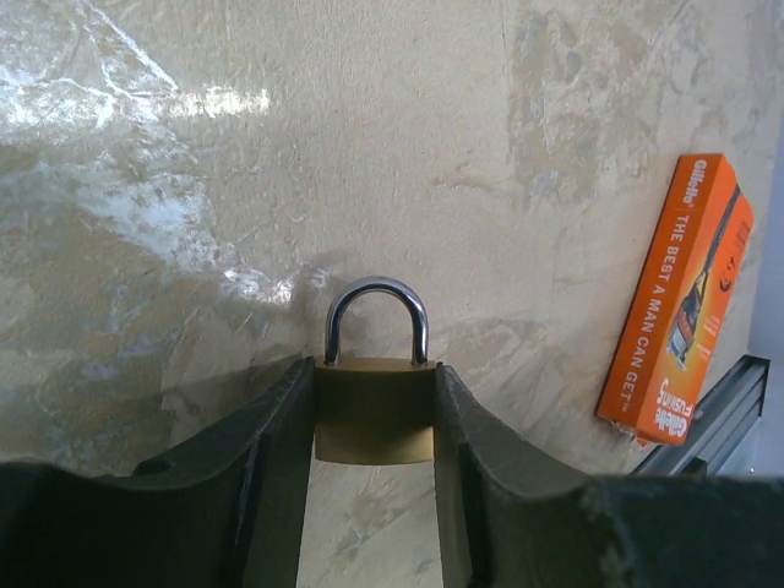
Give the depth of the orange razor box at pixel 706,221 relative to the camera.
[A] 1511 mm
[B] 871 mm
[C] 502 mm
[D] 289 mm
D
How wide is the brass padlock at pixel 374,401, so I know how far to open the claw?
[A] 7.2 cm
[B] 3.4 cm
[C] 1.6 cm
B
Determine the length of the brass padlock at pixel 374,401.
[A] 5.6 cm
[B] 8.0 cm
A
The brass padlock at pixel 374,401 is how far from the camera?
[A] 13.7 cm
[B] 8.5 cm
A
